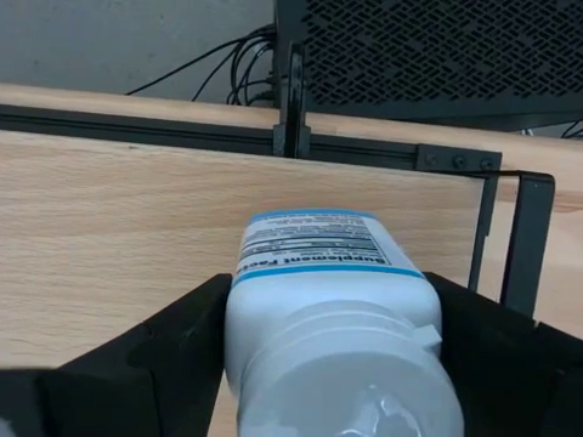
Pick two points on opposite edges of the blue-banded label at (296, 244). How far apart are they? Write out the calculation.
Real size: about 4.1 cm
Edge pixels: (242, 247), (392, 241)
Apparent size = sqrt((392 - 242)^2 + (247 - 241)^2) = 150 px
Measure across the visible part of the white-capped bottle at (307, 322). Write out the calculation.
Real size: about 4.6 cm
Edge pixels: (226, 322), (440, 322)
Apparent size = 440 - 226 = 214 px
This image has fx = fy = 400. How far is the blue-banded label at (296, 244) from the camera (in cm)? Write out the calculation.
Depth = focal length * real size / apparent size = 400 * 4.1 / 150 = 10.9 cm
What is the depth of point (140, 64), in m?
1.03
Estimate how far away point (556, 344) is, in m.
0.07
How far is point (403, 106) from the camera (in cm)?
56.0
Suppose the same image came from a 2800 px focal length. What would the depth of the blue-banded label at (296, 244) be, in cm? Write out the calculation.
Depth = focal length * real size / apparent size = 2800 * 4.1 / 150 = 76.5 cm
